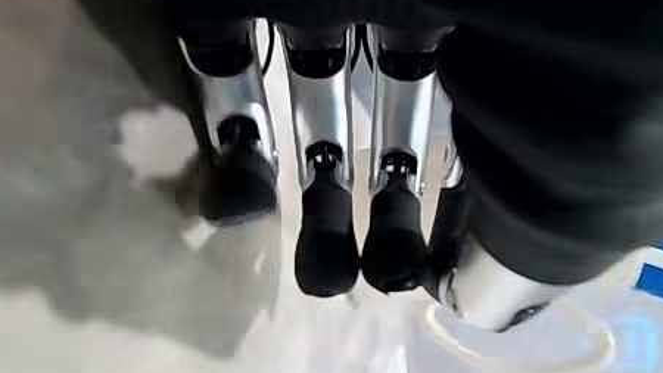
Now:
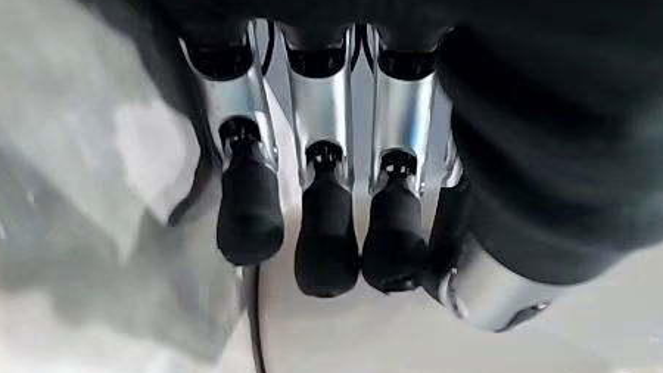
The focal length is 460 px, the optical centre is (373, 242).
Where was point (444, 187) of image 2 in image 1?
on the gripper
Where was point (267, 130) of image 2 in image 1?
on the gripper
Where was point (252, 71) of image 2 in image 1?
on the gripper
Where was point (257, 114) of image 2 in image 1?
on the gripper
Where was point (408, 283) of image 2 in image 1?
on the gripper
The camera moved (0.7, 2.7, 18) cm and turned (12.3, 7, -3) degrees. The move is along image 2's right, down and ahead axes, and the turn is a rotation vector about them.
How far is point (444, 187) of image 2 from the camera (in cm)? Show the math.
In image 1: it moves with the camera, so can't triangulate
Depth ≈ 11.3 cm
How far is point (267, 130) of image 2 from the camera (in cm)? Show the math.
In image 1: it moves with the camera, so can't triangulate
Depth ≈ 14.3 cm
